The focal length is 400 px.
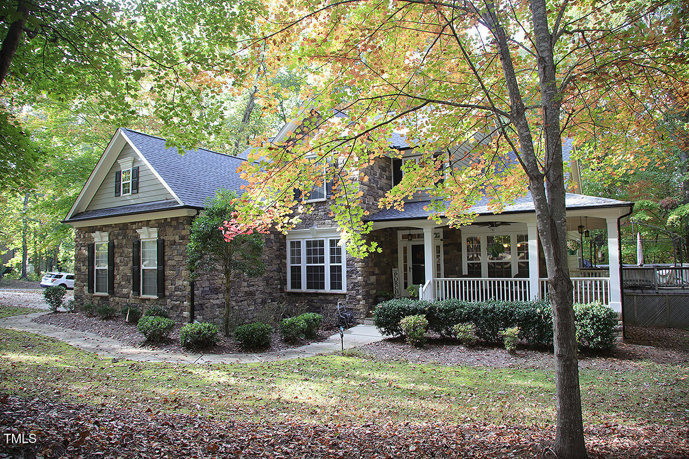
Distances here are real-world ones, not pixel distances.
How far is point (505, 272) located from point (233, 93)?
410 inches

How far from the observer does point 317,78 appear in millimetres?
5691

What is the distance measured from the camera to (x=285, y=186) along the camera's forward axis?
525 cm

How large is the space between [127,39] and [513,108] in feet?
16.8

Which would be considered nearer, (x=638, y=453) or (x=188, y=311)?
(x=638, y=453)

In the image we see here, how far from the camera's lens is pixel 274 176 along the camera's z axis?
16.6ft

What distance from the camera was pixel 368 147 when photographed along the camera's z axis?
551 centimetres

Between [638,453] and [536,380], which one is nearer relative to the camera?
[638,453]

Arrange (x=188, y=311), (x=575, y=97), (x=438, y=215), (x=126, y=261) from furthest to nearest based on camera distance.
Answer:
1. (x=126, y=261)
2. (x=188, y=311)
3. (x=438, y=215)
4. (x=575, y=97)

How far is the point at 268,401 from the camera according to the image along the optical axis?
559 centimetres

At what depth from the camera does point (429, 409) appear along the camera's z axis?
5309 millimetres

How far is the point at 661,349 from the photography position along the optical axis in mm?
8828

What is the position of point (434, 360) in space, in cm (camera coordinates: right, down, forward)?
(186, 271, 821)

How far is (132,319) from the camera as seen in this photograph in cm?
1230

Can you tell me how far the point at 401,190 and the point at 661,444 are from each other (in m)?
4.24

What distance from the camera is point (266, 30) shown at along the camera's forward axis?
5.18 meters

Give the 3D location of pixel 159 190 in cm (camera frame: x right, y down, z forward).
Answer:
(-579, -122, 1250)

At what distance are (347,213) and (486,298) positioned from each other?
7.27 meters

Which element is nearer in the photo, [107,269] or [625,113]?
[625,113]

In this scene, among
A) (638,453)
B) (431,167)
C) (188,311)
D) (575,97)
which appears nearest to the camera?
(638,453)

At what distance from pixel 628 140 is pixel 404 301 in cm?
587

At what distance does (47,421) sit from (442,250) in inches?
466

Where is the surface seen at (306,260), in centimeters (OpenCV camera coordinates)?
(-128, 107, 1359)
